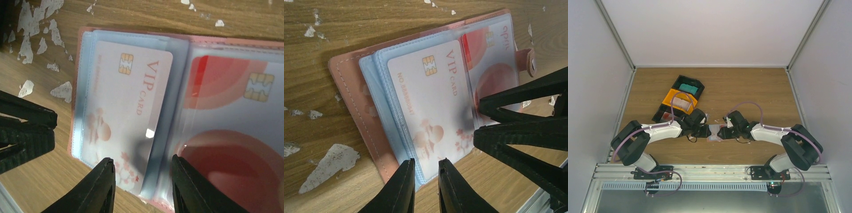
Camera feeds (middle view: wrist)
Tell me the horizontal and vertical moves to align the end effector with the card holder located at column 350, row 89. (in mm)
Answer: left by 43; up by 39
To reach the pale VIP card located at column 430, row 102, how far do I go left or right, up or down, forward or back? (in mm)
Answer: right by 3; up by 26; forward by 33
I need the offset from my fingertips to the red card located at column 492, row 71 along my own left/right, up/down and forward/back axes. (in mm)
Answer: right by 57; up by 37; forward by 76
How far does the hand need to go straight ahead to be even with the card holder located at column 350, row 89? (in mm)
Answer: 22
